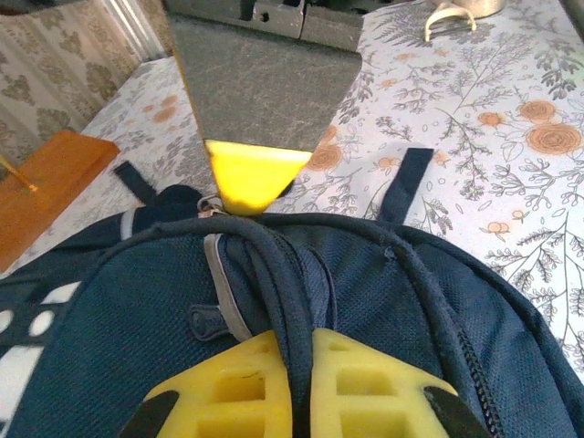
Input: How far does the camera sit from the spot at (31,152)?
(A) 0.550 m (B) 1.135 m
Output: A
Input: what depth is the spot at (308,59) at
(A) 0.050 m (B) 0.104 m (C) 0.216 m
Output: B
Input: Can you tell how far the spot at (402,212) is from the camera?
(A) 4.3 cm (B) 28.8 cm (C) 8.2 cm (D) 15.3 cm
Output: B
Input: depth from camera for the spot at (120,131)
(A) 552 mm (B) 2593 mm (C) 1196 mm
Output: A
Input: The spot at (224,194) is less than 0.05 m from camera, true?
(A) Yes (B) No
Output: B
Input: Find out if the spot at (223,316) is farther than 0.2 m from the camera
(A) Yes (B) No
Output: B
